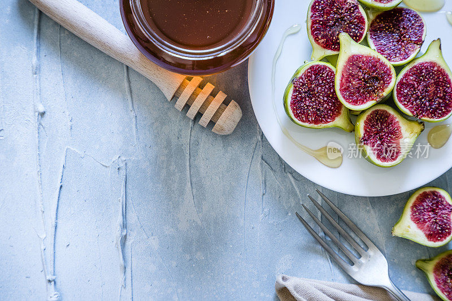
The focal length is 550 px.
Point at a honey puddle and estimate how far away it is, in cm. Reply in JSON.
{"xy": [318, 154], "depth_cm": 36.2}
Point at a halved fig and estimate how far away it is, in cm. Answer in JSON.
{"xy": [361, 75], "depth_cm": 34.6}
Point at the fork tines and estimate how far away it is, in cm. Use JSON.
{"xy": [339, 230], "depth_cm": 36.9}
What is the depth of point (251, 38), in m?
0.335
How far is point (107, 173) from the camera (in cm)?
37.9
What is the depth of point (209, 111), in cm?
36.2
